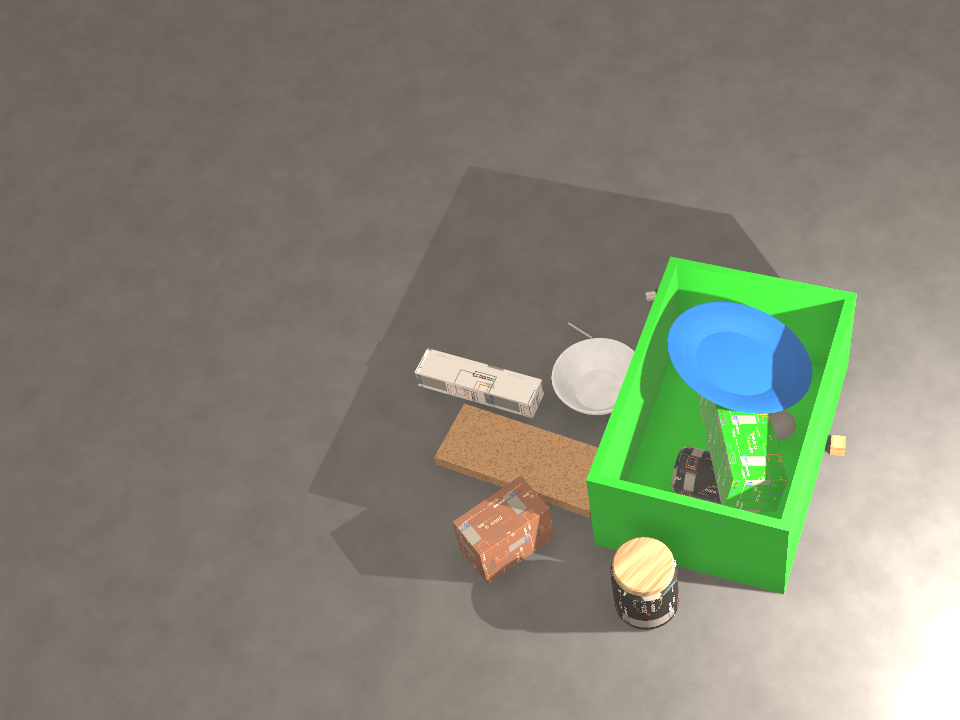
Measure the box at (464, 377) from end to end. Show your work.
Actual size ≈ 19.1 cm
Endpoints: (419, 365), (540, 399)
Size in the image = √((540 - 419)² + (399 - 365)²) = 126 px
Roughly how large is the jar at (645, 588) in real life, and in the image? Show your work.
Actual size ≈ 12.4 cm
Endpoints: (639, 537), (651, 628)
Size in the image = √((651 - 639)² + (628 - 537)²) = 92 px
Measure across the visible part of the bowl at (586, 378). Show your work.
Actual size ≈ 11.4 cm
Endpoints: (575, 409), (602, 338)
Size in the image = √((602 - 575)² + (409 - 338)²) = 76 px
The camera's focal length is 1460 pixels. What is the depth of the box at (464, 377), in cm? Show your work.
Distance from the camera = focal length × actual size / size in the image = 1460 × 19.1 / 126 = 221.3 cm
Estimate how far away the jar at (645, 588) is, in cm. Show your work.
Distance from the camera = focal length × actual size / size in the image = 1460 × 12.4 / 92 = 196.8 cm
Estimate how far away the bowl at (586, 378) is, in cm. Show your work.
Distance from the camera = focal length × actual size / size in the image = 1460 × 11.4 / 76 = 219.0 cm
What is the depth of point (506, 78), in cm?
255.0
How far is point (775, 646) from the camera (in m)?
1.873
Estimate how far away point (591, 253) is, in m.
2.294
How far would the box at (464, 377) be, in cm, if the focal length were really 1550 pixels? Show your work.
Distance from the camera = focal length × actual size / size in the image = 1550 × 19.1 / 126 = 235.0 cm
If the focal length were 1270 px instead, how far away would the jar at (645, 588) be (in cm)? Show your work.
Distance from the camera = focal length × actual size / size in the image = 1270 × 12.4 / 92 = 171.2 cm
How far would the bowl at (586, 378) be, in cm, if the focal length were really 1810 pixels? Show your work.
Distance from the camera = focal length × actual size / size in the image = 1810 × 11.4 / 76 = 271.5 cm
